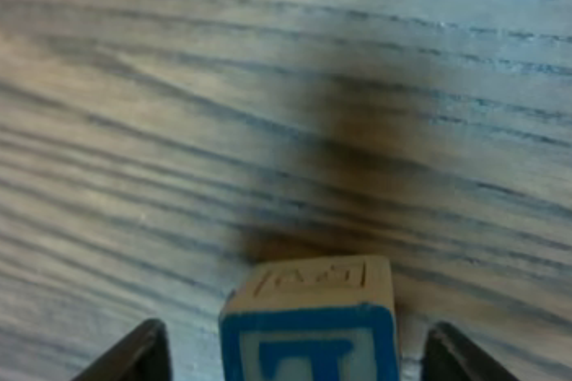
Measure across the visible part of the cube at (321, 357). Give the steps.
Physical span ≈ 2.9 cm
Edge pixels: (224, 365), (396, 351)
Span in pixels = √((396 − 224)² + (365 − 351)²) = 173 px
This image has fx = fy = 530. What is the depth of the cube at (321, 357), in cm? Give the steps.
Depth = focal length × physical span ÷ span in pixels = 530 × 2.9 ÷ 173 = 8.9 cm
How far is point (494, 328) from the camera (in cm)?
11.3
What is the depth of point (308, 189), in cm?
11.7
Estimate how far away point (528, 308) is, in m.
0.112
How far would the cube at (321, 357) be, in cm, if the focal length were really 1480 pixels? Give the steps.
Depth = focal length × physical span ÷ span in pixels = 1480 × 2.9 ÷ 173 = 24.8 cm
